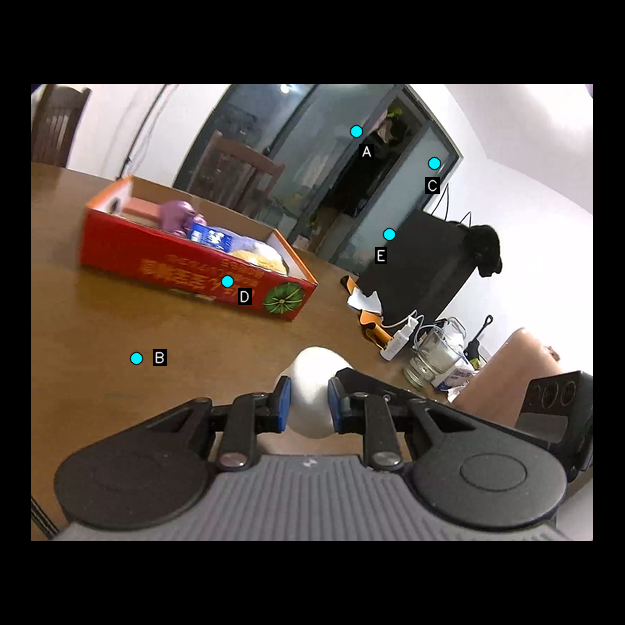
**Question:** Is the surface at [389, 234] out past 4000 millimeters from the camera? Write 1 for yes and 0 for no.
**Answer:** 0

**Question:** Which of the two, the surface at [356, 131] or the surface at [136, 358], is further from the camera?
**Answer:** surface at [356, 131]

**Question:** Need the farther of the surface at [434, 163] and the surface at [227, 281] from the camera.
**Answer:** surface at [434, 163]

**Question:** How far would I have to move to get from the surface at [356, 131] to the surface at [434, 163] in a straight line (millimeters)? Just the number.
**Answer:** 1063

